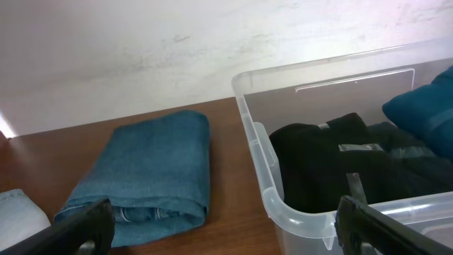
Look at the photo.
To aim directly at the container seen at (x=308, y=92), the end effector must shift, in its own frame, down.
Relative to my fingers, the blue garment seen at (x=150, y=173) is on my left.
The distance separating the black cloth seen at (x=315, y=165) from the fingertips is 18.1 centimeters.
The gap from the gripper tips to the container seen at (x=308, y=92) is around 31.8 centimeters.
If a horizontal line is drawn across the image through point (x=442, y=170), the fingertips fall below it.
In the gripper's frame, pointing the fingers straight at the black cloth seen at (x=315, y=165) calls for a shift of 9.6 centimeters to the right and 7.3 centimeters down.
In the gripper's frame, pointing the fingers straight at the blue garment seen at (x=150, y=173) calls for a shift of 10.6 centimeters to the left and 12.4 centimeters down.
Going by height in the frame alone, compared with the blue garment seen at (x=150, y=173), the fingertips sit lower.
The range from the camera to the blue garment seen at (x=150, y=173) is 31.9 centimeters.
